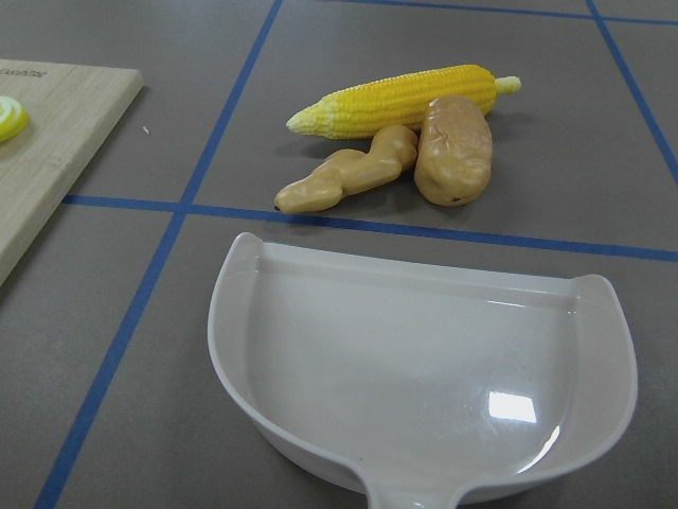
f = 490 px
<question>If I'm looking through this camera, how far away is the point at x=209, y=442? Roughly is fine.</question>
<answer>About 26 cm.</answer>
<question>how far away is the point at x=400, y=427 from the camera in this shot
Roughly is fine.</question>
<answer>About 27 cm.</answer>
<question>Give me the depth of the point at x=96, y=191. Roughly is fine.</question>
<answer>About 39 cm.</answer>
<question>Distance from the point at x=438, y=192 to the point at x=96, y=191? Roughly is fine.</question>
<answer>About 26 cm.</answer>
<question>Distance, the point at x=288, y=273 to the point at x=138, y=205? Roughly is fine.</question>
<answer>About 14 cm.</answer>
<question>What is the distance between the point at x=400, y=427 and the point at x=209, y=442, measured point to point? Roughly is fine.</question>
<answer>About 10 cm.</answer>
